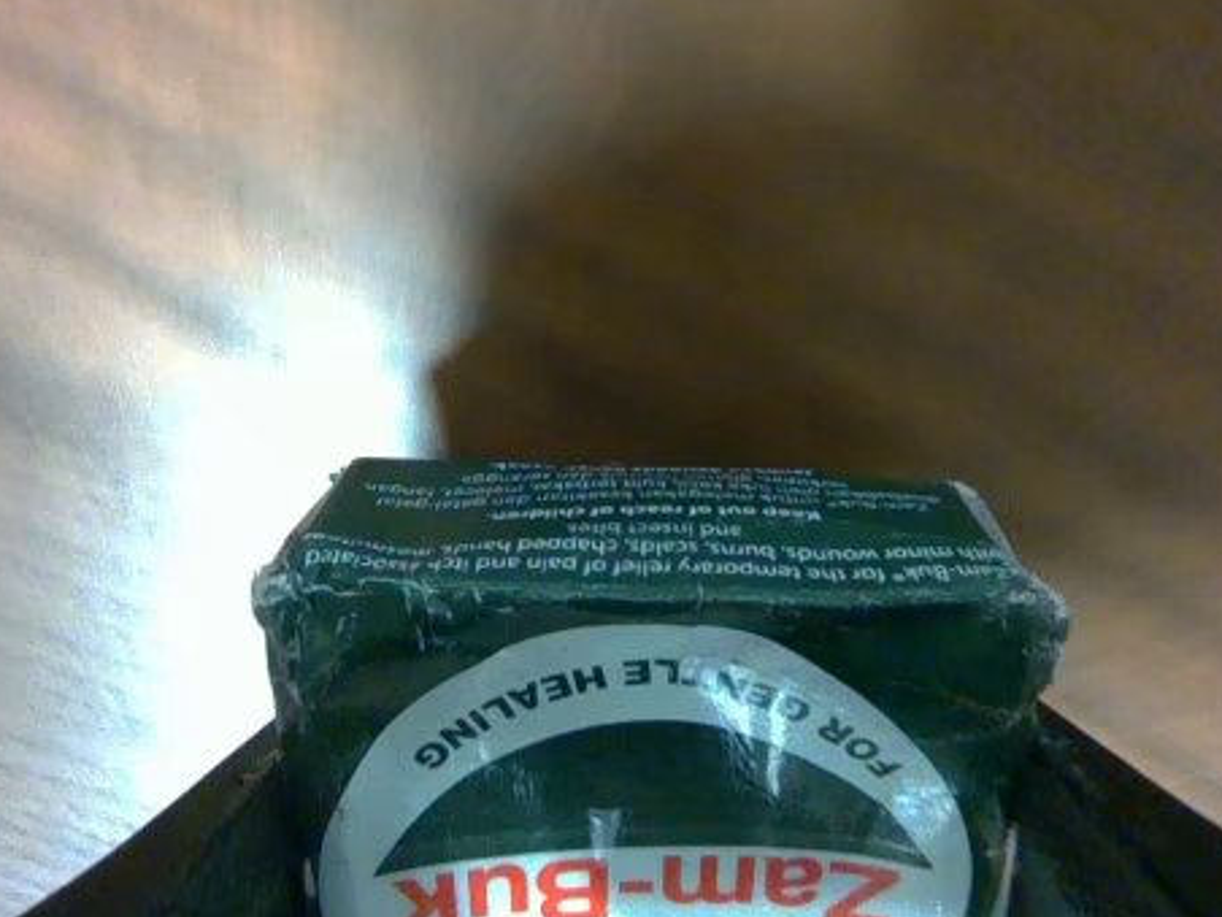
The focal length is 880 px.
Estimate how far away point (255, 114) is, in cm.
9.1
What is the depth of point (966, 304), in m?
0.097
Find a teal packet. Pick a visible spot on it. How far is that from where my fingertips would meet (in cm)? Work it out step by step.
Where the fingertips would meet: pixel (622, 753), depth: about 9.5 cm
Teal packet: pixel (661, 688), depth: about 6.8 cm
Ahead = object depth - fingertip depth = 6.8 - 9.5 = -2.7 cm
Right of the fingertips: about 0.3 cm
Down from the fingertips: about -1.5 cm
Straight-line distance = sqrt(ahead^2 + right^2 + down^2) = sqrt((-2.7)^2 + 0.3^2 + (-1.5)^2) = 3.1 cm
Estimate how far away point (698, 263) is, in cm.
9.6
